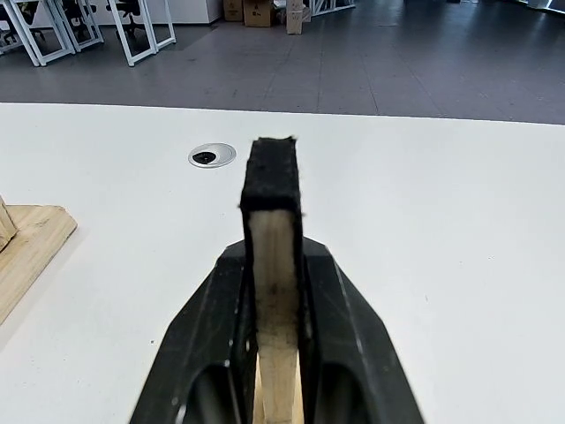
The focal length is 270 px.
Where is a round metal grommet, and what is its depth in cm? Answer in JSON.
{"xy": [214, 155], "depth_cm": 29.2}
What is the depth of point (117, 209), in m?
0.240
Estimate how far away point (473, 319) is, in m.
0.169
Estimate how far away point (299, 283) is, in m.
0.066
